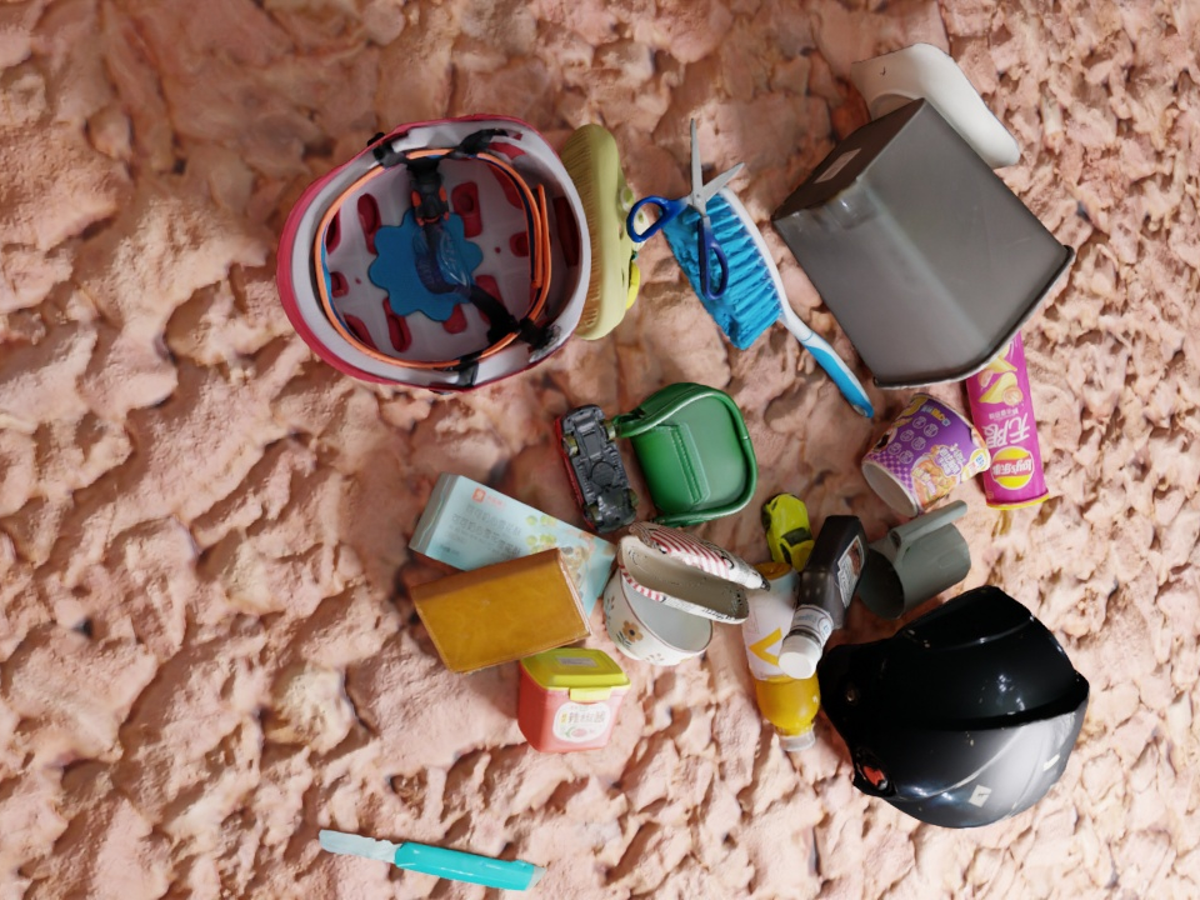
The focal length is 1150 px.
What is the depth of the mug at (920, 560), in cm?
121.5
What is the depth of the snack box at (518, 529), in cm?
101.9
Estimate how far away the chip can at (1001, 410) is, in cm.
129.0
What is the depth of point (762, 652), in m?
1.125
